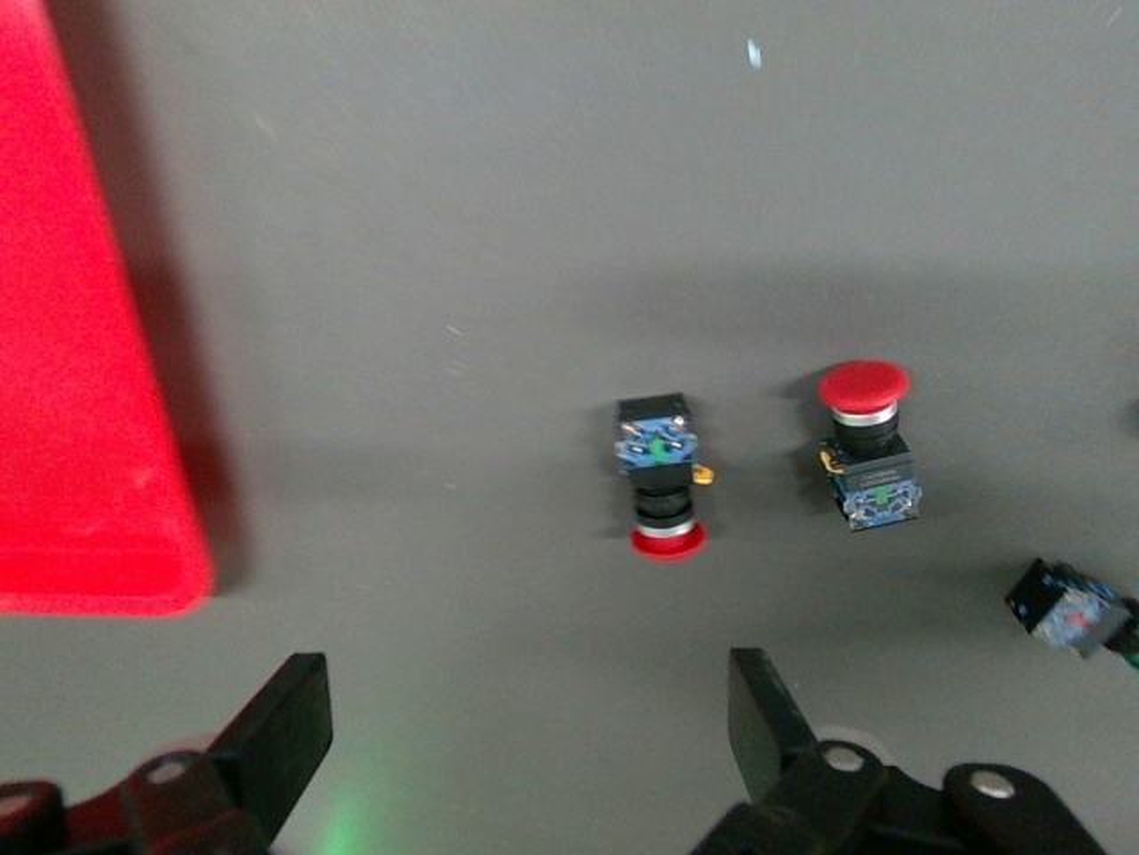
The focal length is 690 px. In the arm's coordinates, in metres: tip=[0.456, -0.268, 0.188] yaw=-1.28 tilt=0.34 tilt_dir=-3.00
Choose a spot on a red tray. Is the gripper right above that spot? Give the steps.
Red tray: at (73, 355)
Going straight down, the gripper lands at: (572, 398)
Gap right in the image ≈ -0.250 m
Gap up in the image ≈ 0.025 m
Image right, in the arm's axes = (cos(yaw), sin(yaw)) = (cos(-1.28), sin(-1.28)) = (0.287, -0.958)
Image up, in the arm's axes = (-sin(yaw), cos(yaw)) = (0.958, 0.287)
Move = gap right * image right + gap up * image up = -0.250 * (0.287, -0.958) + 0.025 * (0.958, 0.287) = (-0.048, 0.247) m
New position = tip + move = (0.456, -0.268) + (-0.048, 0.247) = (0.408, -0.021) m
Distance to move = sqrt((-0.048)^2 + 0.247^2) = 0.252 m
Lined up (within 0.02 m)? 0.252 >= 0.02, so no
